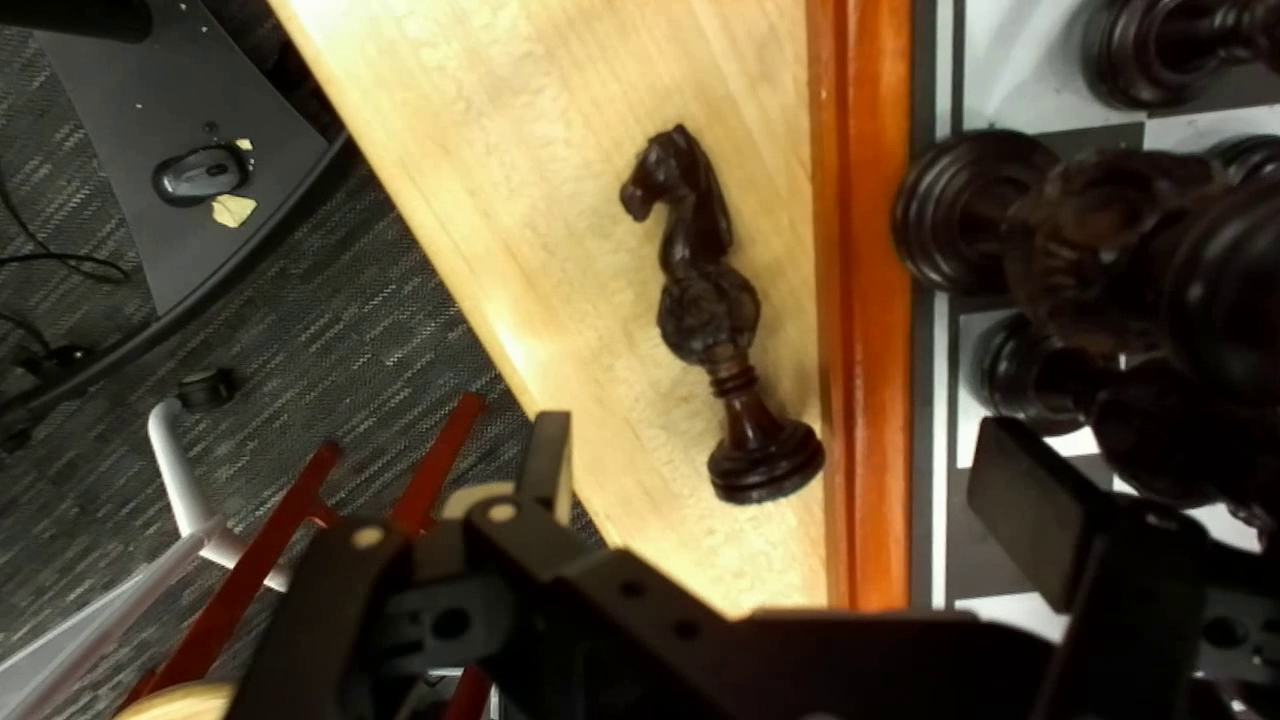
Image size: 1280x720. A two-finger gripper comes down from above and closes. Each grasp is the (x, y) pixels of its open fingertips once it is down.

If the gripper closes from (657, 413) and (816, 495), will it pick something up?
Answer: Yes

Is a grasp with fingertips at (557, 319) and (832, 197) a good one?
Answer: No

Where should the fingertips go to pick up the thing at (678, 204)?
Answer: [[623, 343], [795, 274]]

